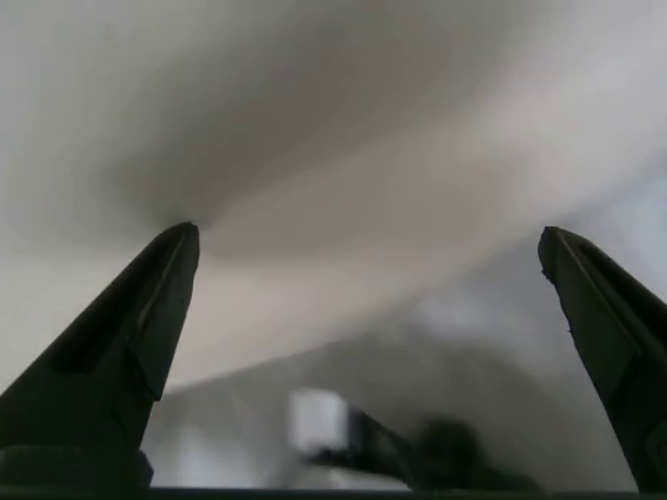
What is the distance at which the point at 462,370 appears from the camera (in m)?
0.609

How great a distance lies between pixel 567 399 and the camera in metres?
0.535

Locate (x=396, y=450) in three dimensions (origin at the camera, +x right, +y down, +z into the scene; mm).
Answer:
(61, 194, 437)

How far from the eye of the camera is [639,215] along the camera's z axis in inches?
20.17

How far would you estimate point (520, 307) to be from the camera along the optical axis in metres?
0.578

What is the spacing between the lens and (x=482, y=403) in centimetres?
58.6

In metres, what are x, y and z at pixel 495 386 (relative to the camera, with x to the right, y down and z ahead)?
(0.209, 0.177, 0.584)

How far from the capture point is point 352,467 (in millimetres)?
461

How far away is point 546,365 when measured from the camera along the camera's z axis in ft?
1.812

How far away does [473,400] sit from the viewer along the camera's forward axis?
0.593 meters

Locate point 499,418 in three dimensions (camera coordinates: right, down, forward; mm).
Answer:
(210, 214, 571)

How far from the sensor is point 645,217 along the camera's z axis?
1.672 ft

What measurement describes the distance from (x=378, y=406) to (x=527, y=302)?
0.260m
